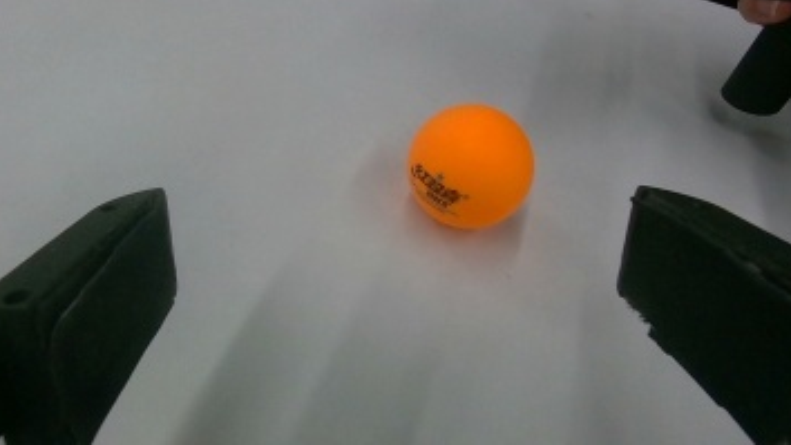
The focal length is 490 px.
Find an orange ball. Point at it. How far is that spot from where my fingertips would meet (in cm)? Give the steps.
Where the fingertips would meet: at (388, 208), depth: about 11.4 cm
Orange ball: at (470, 153), depth: about 14.1 cm
Forward = object depth - fingertip depth = 14.1 - 11.4 = 2.7 cm
Right of the fingertips: about 2.6 cm
Down from the fingertips: about -1.4 cm
Straight-line distance = sqrt(forward^2 + right^2 + down^2) = sqrt(2.7^2 + 2.6^2 + (-1.4)^2) = 4.0 cm
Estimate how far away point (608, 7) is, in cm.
30.8
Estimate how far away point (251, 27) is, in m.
0.236
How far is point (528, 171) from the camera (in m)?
0.147
